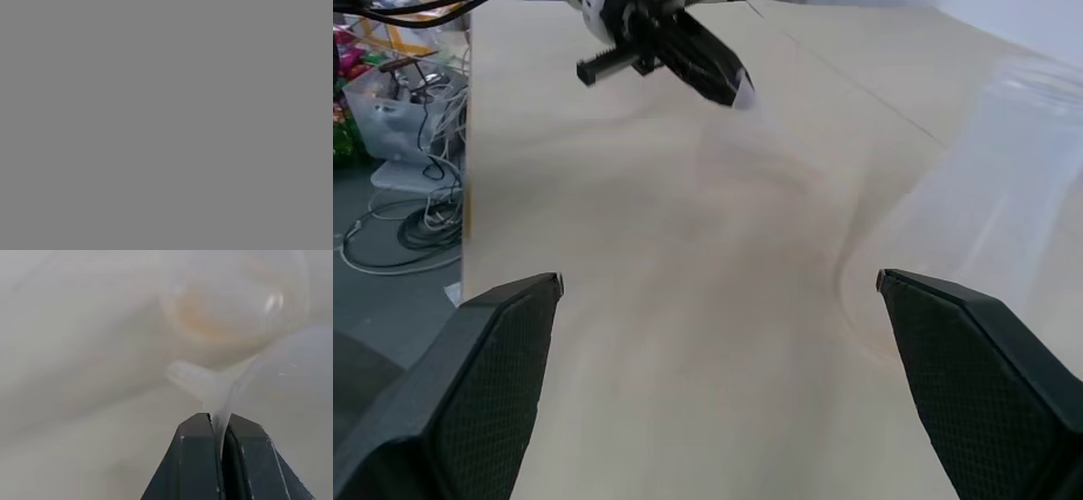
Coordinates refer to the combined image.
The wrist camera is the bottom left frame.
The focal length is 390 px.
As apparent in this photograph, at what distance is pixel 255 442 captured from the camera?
7.2 centimetres

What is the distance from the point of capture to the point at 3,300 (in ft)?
1.11

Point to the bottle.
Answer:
(231, 254)

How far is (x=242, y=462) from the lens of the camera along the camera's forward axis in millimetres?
68

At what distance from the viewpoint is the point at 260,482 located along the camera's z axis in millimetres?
63

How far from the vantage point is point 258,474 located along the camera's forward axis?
65 millimetres

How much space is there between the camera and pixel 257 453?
0.07m

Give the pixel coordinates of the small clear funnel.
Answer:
[305,366]

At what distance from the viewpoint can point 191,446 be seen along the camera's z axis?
73 millimetres

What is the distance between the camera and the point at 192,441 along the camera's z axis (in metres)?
0.07
